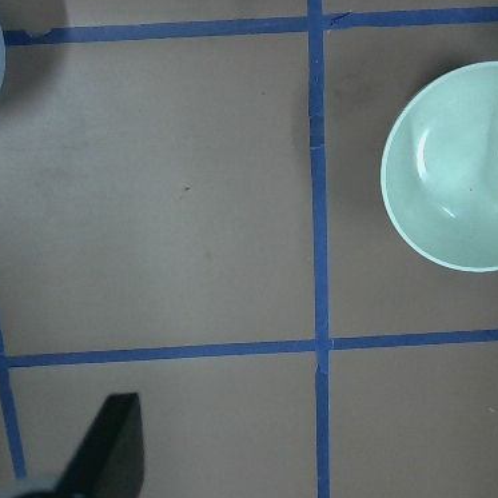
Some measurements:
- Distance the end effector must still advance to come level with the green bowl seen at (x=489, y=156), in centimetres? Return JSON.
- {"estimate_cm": 28.2}
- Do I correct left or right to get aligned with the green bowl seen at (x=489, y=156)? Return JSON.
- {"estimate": "right"}
